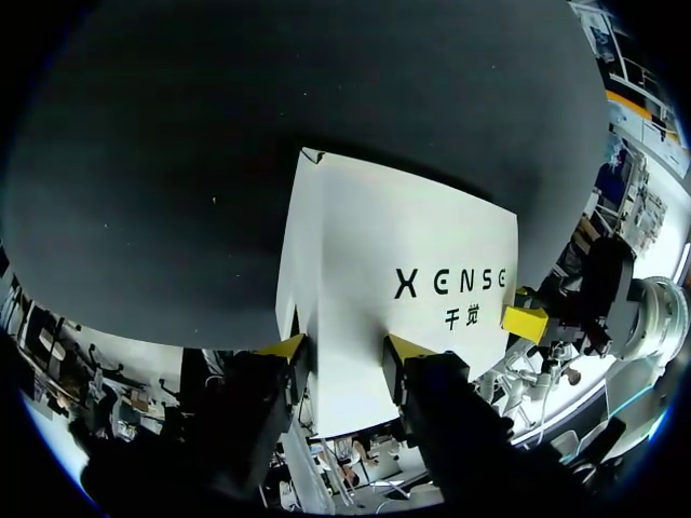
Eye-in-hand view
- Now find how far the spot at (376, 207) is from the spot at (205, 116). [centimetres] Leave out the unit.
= 11.1
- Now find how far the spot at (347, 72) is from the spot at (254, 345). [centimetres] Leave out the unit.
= 26.6
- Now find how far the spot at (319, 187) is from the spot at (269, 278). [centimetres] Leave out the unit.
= 11.1
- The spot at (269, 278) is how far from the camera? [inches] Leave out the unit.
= 7.0
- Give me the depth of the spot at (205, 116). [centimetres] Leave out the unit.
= 9.5
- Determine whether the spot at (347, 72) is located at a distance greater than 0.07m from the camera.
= Yep
